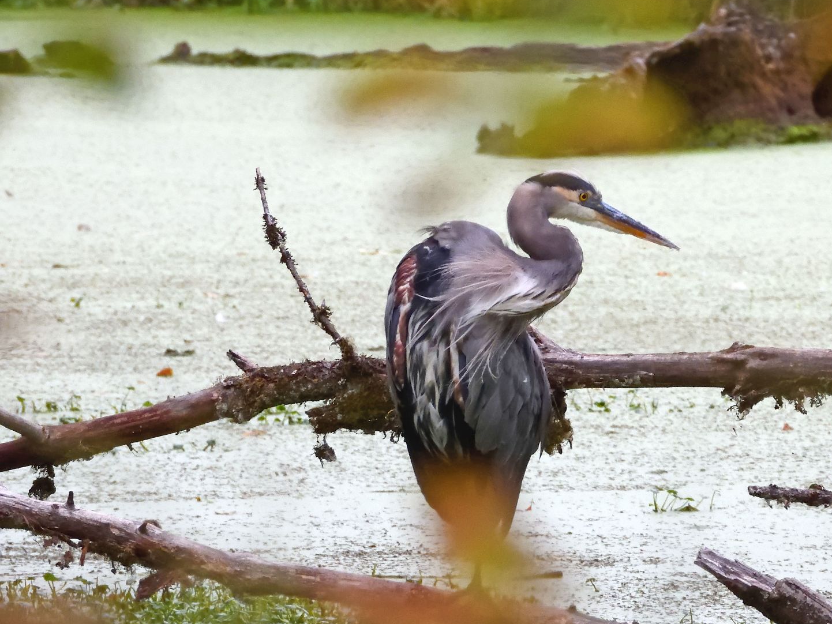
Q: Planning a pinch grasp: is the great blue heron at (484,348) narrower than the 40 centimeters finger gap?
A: Yes
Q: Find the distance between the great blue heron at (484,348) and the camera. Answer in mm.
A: 3421 millimeters.
